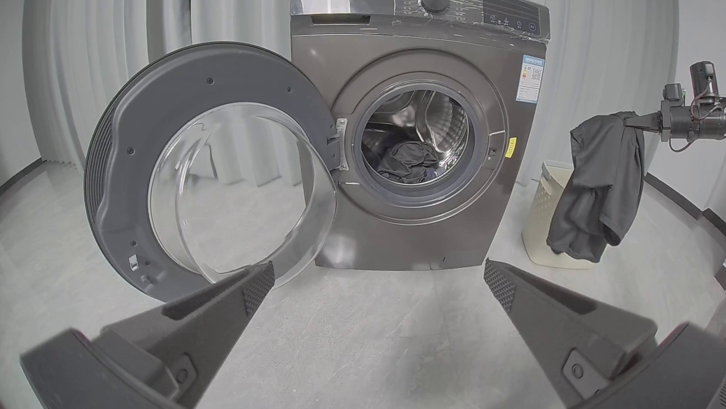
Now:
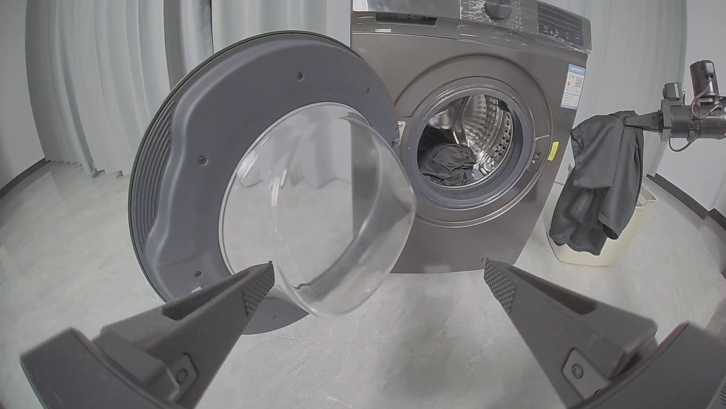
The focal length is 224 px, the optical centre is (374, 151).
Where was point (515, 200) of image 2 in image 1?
[473, 198]
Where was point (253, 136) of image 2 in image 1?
[172, 131]
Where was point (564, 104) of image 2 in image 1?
[519, 98]
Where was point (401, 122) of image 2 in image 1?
[343, 119]
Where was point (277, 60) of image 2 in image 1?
[188, 69]
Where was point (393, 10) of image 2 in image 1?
[328, 11]
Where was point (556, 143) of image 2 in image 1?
[513, 139]
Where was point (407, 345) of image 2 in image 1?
[360, 341]
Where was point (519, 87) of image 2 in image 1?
[467, 81]
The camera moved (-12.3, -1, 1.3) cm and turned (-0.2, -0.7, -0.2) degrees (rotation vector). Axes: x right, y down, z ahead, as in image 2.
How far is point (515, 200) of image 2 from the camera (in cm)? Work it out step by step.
In image 1: (473, 198)
Lens distortion: too large to triangulate
Depth by eye ≈ 57.5 cm
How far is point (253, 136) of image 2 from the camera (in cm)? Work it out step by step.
In image 1: (172, 131)
Lens distortion: too large to triangulate
Depth by eye ≈ 20.2 cm
